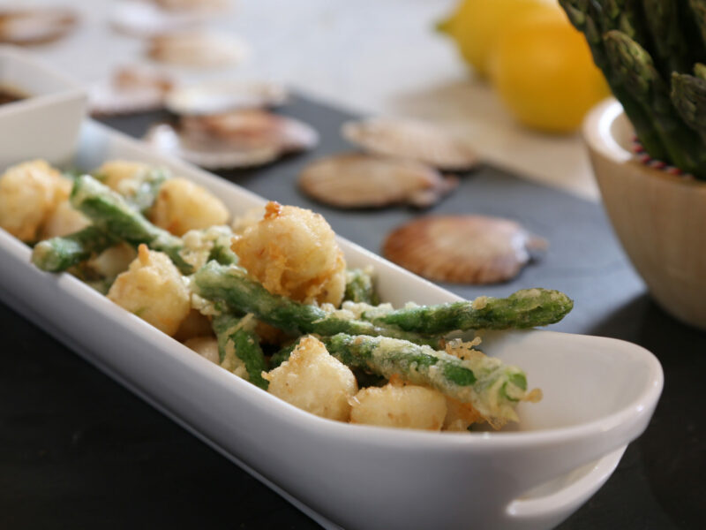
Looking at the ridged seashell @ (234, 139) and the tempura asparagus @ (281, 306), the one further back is the ridged seashell.
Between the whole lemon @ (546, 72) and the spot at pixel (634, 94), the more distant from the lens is the whole lemon @ (546, 72).
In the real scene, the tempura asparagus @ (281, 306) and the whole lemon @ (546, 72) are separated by twenty-eight centimetres, point to point.
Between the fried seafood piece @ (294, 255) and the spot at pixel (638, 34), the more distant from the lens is the spot at pixel (638, 34).
